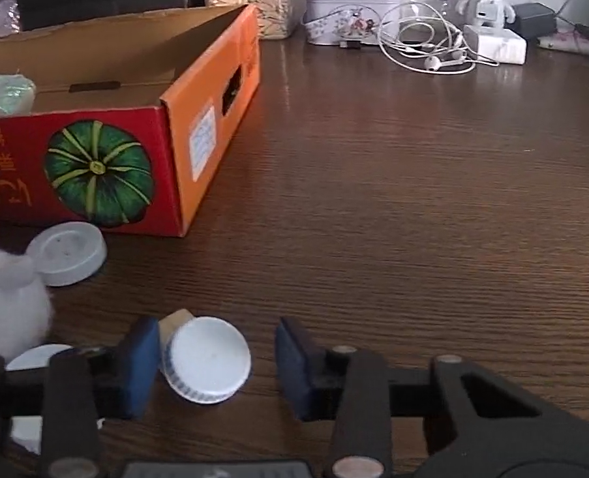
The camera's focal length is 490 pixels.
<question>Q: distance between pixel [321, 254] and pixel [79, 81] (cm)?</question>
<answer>33.6 centimetres</answer>
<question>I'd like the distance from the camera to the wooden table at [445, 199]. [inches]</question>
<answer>10.3 inches</answer>
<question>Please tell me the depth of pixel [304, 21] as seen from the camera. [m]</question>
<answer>0.514 metres</answer>
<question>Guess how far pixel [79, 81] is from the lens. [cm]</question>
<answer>42.4 centimetres</answer>
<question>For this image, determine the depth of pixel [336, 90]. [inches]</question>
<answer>15.6 inches</answer>
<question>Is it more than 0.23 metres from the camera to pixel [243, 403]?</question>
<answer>no</answer>
